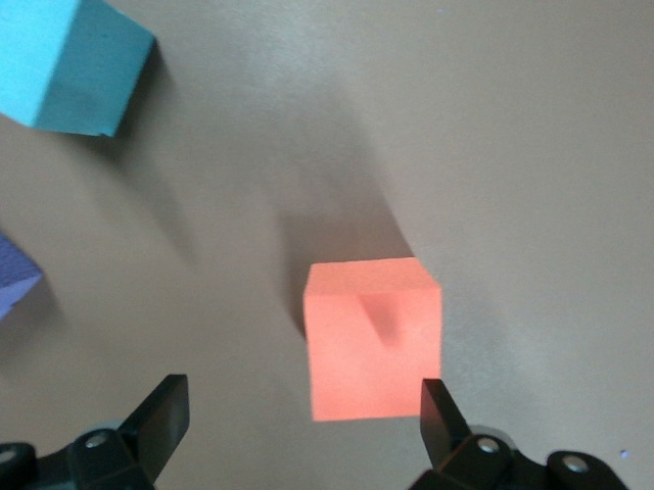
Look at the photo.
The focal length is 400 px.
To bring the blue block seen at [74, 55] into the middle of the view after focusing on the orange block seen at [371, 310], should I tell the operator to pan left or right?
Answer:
left
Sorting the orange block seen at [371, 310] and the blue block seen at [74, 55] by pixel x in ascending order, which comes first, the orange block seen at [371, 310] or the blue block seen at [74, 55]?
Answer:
the blue block
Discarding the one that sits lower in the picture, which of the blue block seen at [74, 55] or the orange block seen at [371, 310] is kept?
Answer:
the blue block
